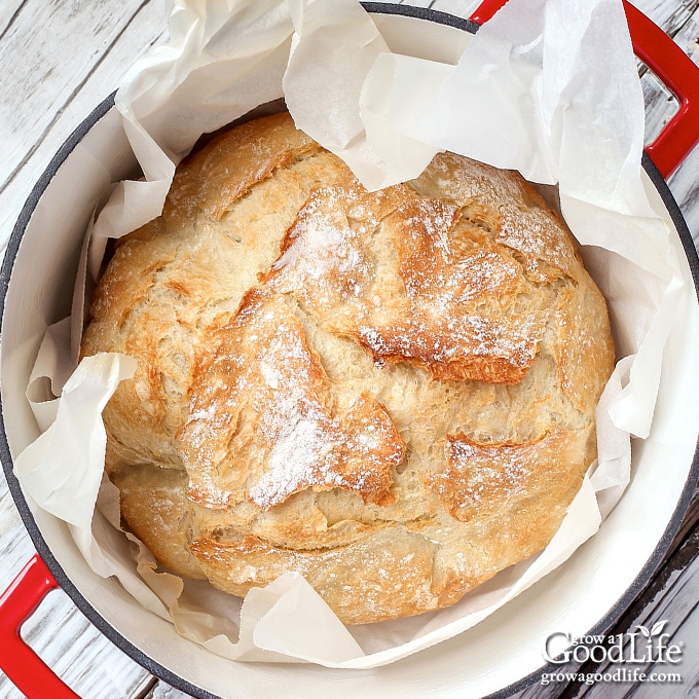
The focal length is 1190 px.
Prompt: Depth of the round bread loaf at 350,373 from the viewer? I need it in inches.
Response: About 18.6 inches.

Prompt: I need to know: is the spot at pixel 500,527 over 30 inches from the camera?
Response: no

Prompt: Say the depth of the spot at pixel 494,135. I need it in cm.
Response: Looks like 46.2 centimeters.

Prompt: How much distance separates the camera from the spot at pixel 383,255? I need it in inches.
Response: That's 18.7 inches.

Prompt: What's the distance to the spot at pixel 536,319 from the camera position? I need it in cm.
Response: About 47.6 centimeters.

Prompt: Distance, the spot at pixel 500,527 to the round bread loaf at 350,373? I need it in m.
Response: 0.089 meters

